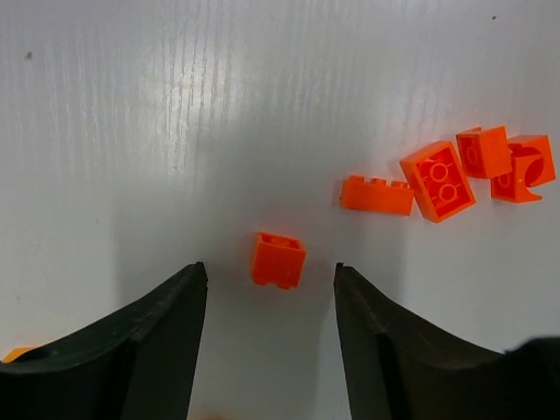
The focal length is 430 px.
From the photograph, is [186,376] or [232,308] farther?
[232,308]

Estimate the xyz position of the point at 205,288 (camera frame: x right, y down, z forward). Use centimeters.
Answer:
(-2.6, 2.8, 15.1)

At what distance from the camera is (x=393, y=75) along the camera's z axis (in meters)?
0.148

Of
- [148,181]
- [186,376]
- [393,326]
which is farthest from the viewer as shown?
[148,181]

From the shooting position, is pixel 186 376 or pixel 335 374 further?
pixel 335 374

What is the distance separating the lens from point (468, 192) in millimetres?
145

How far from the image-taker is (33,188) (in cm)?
14.2

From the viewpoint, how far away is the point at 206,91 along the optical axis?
14.3 centimetres

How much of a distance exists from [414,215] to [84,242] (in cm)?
11.7

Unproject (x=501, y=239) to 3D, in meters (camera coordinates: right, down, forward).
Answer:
(0.084, 0.011, 0.161)

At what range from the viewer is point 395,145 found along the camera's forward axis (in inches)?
5.97

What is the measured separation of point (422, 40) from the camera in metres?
0.147

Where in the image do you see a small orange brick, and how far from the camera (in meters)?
(278, 260), 0.142 meters

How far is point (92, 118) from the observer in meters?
0.141

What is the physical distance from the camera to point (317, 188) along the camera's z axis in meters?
0.151

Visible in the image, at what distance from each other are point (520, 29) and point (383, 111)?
0.185 feet

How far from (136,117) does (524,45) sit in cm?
13.7

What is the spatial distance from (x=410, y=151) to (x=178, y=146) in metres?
0.081
